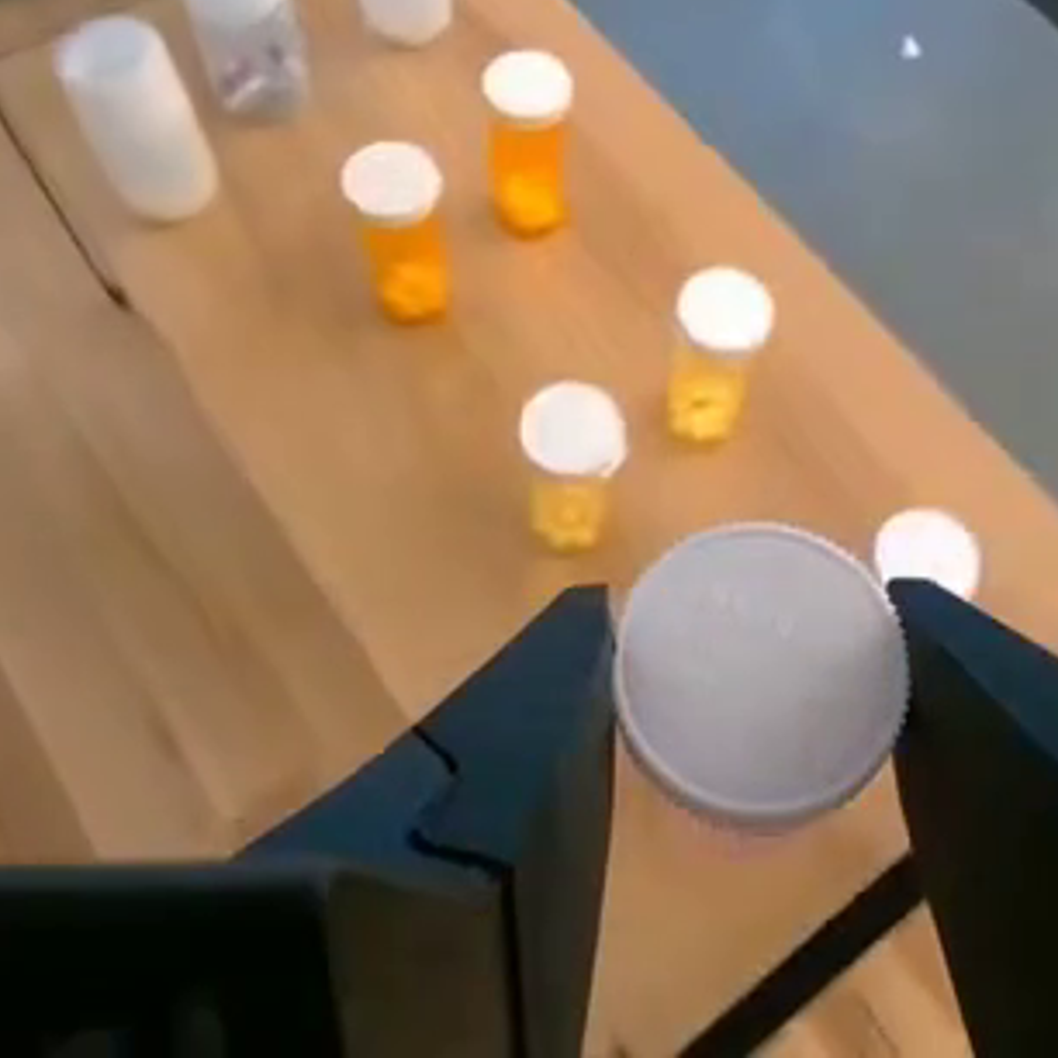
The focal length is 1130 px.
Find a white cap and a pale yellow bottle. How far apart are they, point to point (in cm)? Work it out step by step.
White cap: at (758, 630), depth: about 10.1 cm
Pale yellow bottle: at (727, 312), depth: about 30.1 cm
Gap across the image: about 5.2 cm
Depth gap = 30.1 - 10.1 = 20.0 cm
Distance = sqrt(gap across the image^2 + depth gap^2) = sqrt(5.2^2 + 20.0^2) = 20.7 cm
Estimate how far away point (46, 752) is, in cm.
43.1
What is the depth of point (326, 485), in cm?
33.5
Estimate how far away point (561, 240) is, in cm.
38.0
